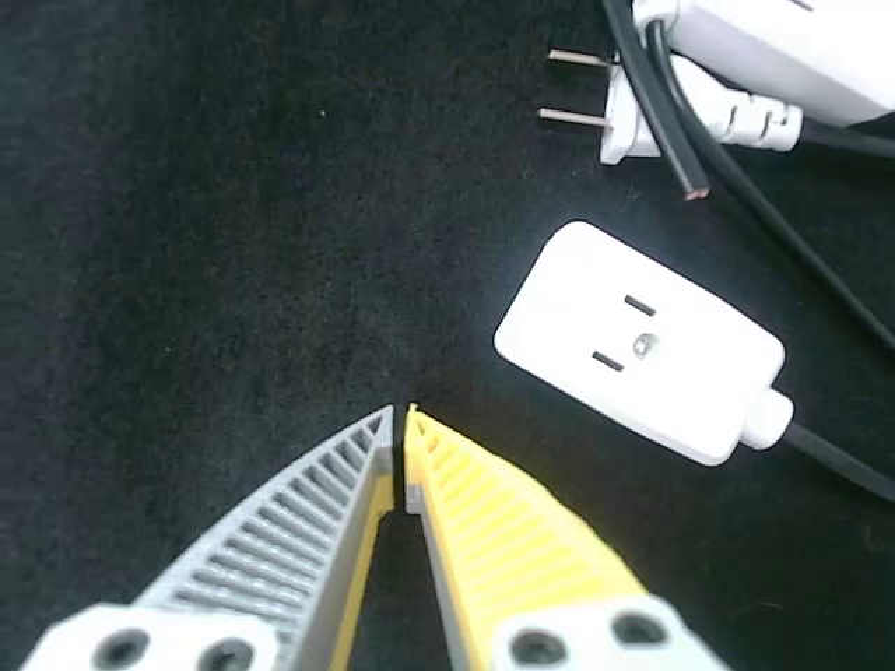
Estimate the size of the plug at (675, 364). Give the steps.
True size ≈ 5.4 cm
Edges: (526, 279), (784, 426)
Apparent size = √((784 - 526)² + (426 - 279)²) = 297 px
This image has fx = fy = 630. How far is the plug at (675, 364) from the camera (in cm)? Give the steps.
Distance = focal length × true size / apparent size = 630 × 5.4 / 297 = 11.5 cm
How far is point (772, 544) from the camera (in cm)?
13.3
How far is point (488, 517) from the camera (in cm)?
9.6
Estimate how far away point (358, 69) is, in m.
0.13
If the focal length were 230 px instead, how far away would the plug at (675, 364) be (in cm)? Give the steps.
Distance = focal length × true size / apparent size = 230 × 5.4 / 297 = 4.2 cm
